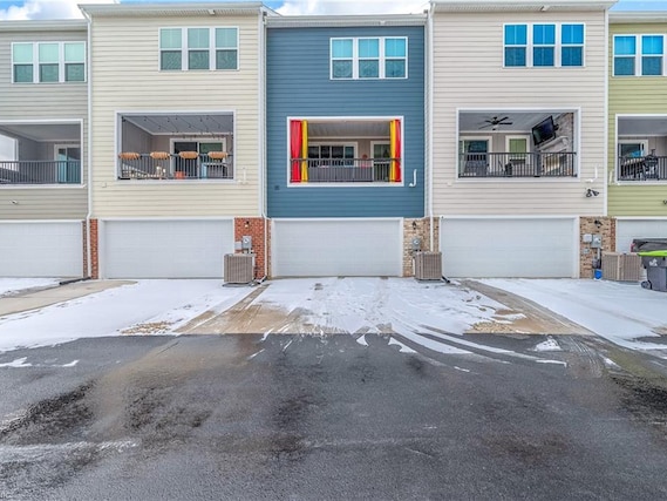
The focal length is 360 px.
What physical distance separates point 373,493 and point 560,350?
3934 millimetres

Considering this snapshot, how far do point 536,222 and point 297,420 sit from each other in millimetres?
11549

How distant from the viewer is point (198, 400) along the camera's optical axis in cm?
363

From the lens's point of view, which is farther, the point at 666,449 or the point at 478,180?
the point at 478,180

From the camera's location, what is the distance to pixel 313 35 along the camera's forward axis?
12.4 meters

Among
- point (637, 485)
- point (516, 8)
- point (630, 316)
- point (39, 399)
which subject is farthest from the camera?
point (516, 8)

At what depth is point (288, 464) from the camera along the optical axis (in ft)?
8.47

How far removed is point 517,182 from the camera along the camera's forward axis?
1178cm

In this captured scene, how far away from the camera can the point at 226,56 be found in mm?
12229

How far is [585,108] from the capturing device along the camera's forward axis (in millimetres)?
11630

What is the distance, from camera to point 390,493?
2.25m

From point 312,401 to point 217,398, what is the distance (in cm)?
97

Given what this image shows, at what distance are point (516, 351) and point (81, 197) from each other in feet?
46.3

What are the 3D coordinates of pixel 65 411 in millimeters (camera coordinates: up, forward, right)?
(-1508, 3457, -2515)

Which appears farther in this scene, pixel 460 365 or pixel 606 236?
pixel 606 236

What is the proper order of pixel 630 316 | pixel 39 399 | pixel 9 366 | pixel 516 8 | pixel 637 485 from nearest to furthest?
pixel 637 485 < pixel 39 399 < pixel 9 366 < pixel 630 316 < pixel 516 8

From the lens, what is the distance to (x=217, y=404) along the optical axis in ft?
11.6

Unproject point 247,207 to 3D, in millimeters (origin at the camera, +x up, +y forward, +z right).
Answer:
(1458, 12210, -2875)

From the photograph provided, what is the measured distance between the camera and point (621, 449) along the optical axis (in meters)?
2.65

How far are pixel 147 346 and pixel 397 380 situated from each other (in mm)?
3703

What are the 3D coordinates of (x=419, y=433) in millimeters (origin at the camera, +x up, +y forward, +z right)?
(-1510, 2937, 708)

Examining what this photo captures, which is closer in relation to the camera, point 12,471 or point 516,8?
point 12,471

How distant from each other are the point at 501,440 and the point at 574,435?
0.63 m
